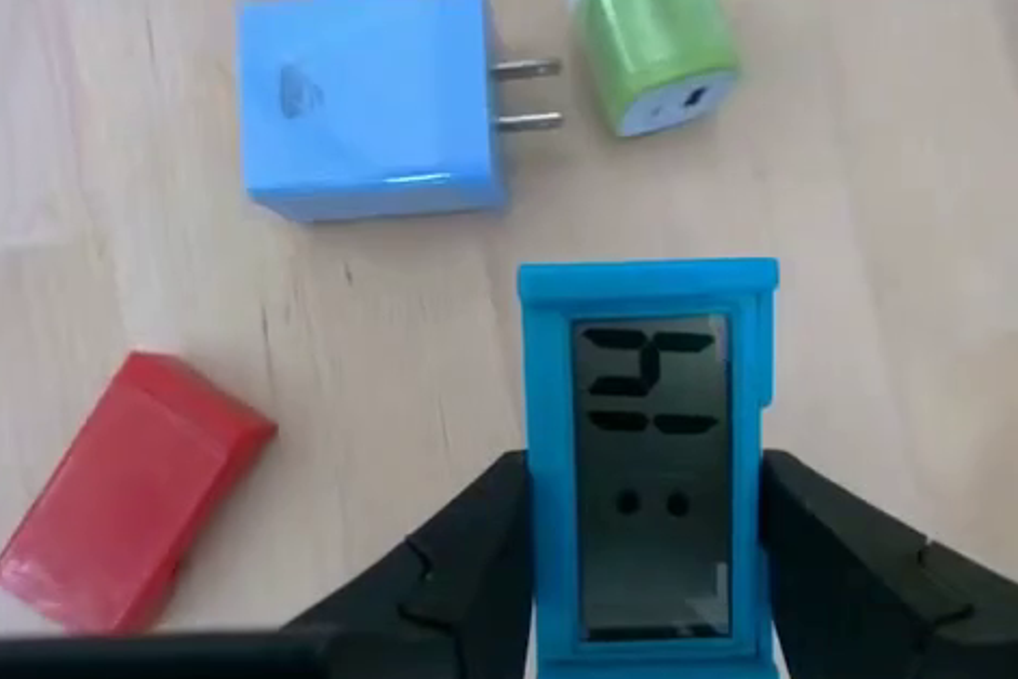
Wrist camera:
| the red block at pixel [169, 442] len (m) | 0.063 |
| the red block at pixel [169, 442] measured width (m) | 0.035 |
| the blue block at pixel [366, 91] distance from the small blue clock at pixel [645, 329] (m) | 0.099 |
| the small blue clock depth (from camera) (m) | 0.093 |
